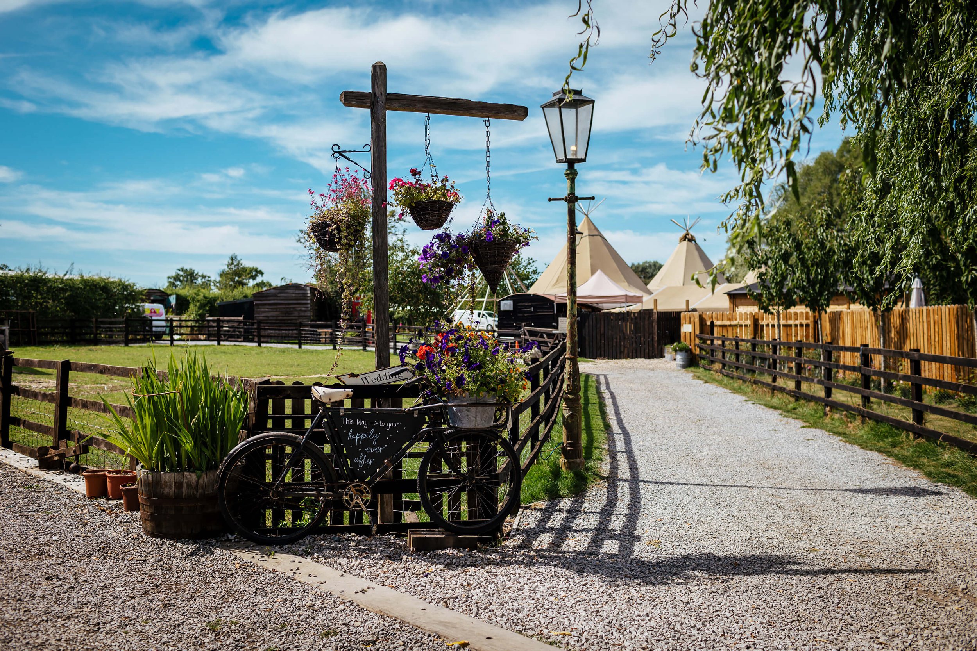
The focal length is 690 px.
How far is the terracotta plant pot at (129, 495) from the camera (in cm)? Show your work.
Edge pixels: (128, 482), (132, 511)
Real size ≈ 22.6 cm
Size in pixels = √((132 − 128)² + (511 − 482)²) = 29 px
Depth = focal length × real size / size in pixels = 690 × 22.6 / 29 = 537.7 cm
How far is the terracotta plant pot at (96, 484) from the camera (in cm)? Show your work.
Edge pixels: (94, 469), (94, 497)
Real size ≈ 23.3 cm
Size in pixels = 497 − 469 = 28 px
Depth = focal length × real size / size in pixels = 690 × 23.3 / 28 = 574.2 cm
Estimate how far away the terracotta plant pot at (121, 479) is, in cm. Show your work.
Edge pixels: (105, 476), (136, 476)
Real size ≈ 25.5 cm
Size in pixels = 136 − 105 = 31 px
Depth = focal length × real size / size in pixels = 690 × 25.5 / 31 = 567.6 cm
